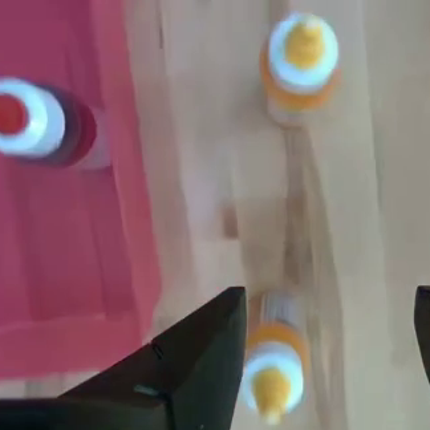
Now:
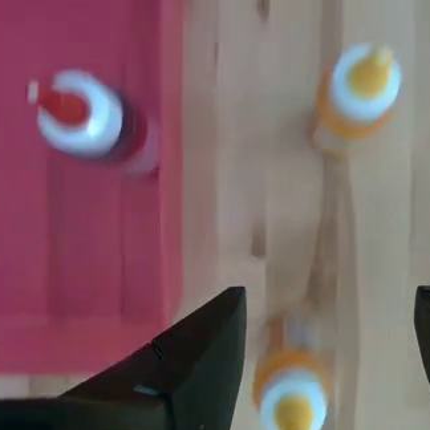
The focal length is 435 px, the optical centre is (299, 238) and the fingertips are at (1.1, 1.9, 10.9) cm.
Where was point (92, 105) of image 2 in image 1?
[28, 108]
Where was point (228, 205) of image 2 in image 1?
[194, 190]
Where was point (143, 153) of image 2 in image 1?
[97, 148]
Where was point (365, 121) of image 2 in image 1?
[310, 90]
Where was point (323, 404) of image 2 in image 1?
[301, 375]
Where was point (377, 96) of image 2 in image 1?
[316, 64]
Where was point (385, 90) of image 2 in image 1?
[323, 57]
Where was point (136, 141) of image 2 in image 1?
[84, 138]
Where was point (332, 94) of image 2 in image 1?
[272, 69]
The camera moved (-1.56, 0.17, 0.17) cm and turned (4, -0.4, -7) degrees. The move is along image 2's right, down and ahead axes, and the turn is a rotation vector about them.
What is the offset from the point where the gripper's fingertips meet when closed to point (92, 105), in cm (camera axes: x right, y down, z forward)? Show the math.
Same point in image 1: (28, 108)
Lens distortion: small
Corrected for the turn = (28, 108) rotated by (-4, 0.4, 7) degrees = (53, 110)
Disparity in x = 53 − 92 = -39 px
Pixels from centre = 53 − 299 = -246 px
Depth = (focal length × move right − pixels from centre × move ahead) / disparity = (435 × (-1.56) − (-246) × 0.17) / (-39) = (-678.6 − (-41.82)) / (-39) = -636.78 / (-39) = 16.3 cm
Right of the camera = (x − centre x) × depth / focal length = (92 − 299) × 16.3 / 435 = -7.8 cm
Down from the camera = (y − centre y) × depth / focal length = (105 − 238) × 16.3 / 435 = -5.0 cm
Offset = (right, down, depth) − fingertips = (-7.8, -5.0, 16.3) − (1.1, 1.9, 10.9) = (-8.9, -6.9, 5.4) cm
Between the fingers? no
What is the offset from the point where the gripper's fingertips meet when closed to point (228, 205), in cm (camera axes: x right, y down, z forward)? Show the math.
Same point in image 1: (194, 190)
Lens distortion: small
Corrected for the turn = (194, 190) rotated by (-4, 0.4, 7) degrees = (203, 208)
Disparity in x = 203 − 228 = -25 px
Pixels from centre = 203 − 299 = -96 px
Depth = (focal length × move right − pixels from centre × move ahead) / disparity = (435 × (-1.56) − (-96) × 0.17) / (-25) = (-678.6 − (-16.32)) / (-25) = -662.28 / (-25) = 26.5 cm
Right of the camera = (x − centre x) × depth / focal length = (228 − 299) × 26.5 / 435 = -4.3 cm
Down from the camera = (y − centre y) × depth / focal length = (205 − 238) × 26.5 / 435 = -2.0 cm
Offset = (right, down, depth) − fingertips = (-4.3, -2.0, 26.5) − (1.1, 1.9, 10.9) = (-5.4, -3.9, 15.6) cm
Between the fingers? no
